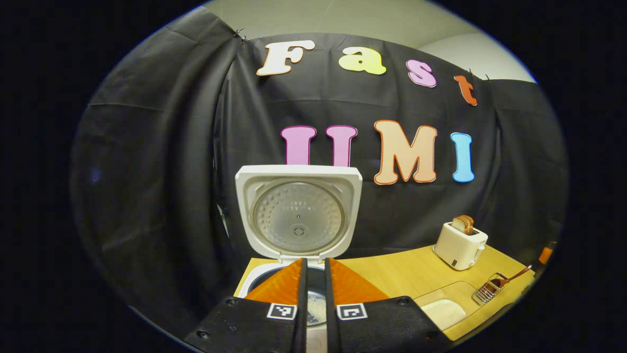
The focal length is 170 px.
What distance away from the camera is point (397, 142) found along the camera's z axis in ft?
2.213

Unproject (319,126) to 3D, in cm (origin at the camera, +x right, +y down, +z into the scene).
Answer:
(2.4, -24.6, 70.1)

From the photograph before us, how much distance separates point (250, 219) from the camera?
1.038 feet

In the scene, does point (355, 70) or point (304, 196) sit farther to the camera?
point (355, 70)

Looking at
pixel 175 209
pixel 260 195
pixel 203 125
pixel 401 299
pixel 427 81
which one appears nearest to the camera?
pixel 401 299

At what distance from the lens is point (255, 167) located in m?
0.301

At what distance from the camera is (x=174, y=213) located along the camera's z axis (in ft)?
1.402

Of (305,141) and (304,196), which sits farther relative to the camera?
(305,141)

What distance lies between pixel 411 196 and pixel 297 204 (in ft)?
2.117

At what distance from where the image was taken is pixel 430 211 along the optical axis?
2.334 feet

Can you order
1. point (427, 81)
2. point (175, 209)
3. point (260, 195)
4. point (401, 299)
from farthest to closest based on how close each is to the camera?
point (427, 81) → point (175, 209) → point (260, 195) → point (401, 299)

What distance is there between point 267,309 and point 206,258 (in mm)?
686

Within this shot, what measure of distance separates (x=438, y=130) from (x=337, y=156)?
57.5 cm

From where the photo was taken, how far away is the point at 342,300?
0.234ft

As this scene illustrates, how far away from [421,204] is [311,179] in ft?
2.295

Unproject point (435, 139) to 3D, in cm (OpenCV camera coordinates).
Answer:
(61.6, -22.3, 67.4)

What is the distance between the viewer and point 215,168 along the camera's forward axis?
613 millimetres

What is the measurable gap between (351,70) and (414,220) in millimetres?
901

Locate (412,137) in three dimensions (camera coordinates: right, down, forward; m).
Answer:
(0.464, -0.214, 0.675)

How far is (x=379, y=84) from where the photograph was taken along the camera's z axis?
2.148 feet

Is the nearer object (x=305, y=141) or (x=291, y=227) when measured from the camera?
(x=291, y=227)

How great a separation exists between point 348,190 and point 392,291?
1.440ft

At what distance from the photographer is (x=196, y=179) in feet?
1.713
